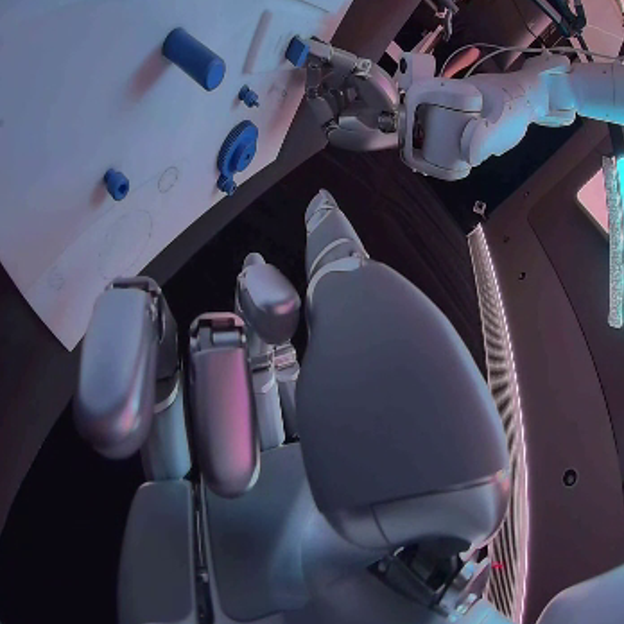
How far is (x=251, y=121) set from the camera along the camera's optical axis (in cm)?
25.0

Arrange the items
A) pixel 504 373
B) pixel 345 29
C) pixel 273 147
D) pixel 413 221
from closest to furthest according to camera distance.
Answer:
pixel 345 29 < pixel 273 147 < pixel 504 373 < pixel 413 221

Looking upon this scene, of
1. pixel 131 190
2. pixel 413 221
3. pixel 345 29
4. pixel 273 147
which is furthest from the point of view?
pixel 413 221

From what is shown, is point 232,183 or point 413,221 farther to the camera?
point 413,221

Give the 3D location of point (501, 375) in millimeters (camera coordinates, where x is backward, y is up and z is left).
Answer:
(-1373, -377, -1332)

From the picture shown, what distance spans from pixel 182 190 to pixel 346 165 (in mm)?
1556

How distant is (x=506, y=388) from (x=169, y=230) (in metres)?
1.870

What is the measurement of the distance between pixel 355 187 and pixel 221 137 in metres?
1.448

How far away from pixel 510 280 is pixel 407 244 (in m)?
1.050

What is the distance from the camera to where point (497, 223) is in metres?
2.169

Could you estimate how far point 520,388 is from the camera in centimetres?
118.7

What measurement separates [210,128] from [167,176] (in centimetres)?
5.5

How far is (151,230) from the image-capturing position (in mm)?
207

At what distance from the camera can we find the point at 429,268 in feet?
5.676

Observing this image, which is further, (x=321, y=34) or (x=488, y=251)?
(x=488, y=251)

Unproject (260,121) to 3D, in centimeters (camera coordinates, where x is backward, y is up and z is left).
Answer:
(-26.8, 19.4, 6.7)

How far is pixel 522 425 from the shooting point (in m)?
1.059

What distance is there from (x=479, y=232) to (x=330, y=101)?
2956 mm

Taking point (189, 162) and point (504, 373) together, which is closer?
point (189, 162)

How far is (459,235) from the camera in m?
2.389

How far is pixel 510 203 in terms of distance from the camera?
2113 millimetres

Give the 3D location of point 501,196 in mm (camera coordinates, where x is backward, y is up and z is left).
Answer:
(-2224, 1100, -2267)

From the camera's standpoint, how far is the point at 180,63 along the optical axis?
0.092 meters
